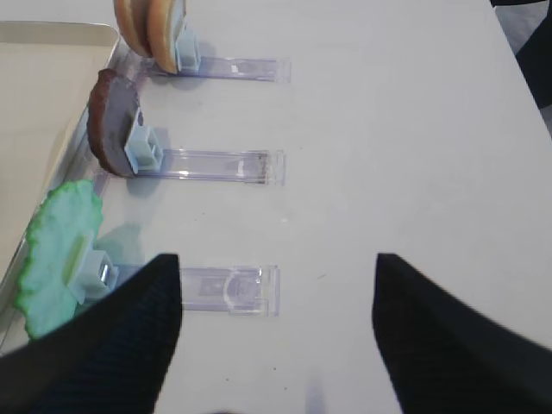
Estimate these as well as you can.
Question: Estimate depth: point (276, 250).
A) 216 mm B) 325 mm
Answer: B) 325 mm

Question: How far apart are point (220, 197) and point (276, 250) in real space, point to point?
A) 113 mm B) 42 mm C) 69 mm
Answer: C) 69 mm

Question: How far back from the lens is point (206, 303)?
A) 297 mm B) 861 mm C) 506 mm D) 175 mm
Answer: A) 297 mm

